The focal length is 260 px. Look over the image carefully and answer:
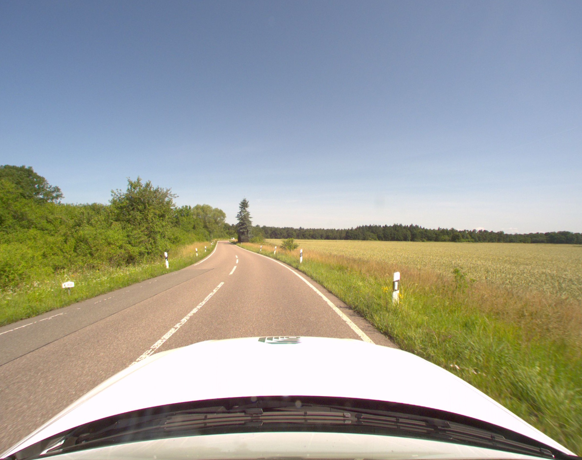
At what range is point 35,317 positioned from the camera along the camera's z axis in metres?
5.54

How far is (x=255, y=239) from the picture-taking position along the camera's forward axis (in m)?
70.6

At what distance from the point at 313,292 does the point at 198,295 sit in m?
3.32

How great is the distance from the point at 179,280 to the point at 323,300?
6.53 m

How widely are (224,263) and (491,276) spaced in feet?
51.1

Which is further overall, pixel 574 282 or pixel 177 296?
pixel 574 282

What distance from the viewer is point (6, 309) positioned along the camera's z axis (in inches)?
224

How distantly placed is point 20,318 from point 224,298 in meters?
4.42

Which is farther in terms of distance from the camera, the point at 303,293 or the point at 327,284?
the point at 327,284

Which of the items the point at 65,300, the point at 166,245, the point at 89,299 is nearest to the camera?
the point at 65,300

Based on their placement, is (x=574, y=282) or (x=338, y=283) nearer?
(x=338, y=283)

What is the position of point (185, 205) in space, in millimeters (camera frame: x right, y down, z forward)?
(-30851, -6959, 73733)

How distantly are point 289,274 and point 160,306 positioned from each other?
614 cm

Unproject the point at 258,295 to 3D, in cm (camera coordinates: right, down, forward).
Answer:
(-93, 179, 704)

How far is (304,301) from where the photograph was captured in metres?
6.34

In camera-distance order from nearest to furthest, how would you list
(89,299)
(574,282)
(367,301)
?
(367,301) → (89,299) → (574,282)

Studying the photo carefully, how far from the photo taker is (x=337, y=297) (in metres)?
6.74

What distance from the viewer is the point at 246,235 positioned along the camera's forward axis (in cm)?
7717

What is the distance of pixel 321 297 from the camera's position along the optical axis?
6.78 meters

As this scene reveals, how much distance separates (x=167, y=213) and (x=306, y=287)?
56.8ft

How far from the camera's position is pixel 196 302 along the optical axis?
641 centimetres

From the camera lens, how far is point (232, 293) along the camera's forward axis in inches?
286

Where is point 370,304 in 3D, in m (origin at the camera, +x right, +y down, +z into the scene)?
(1.55, 1.46, 5.13)
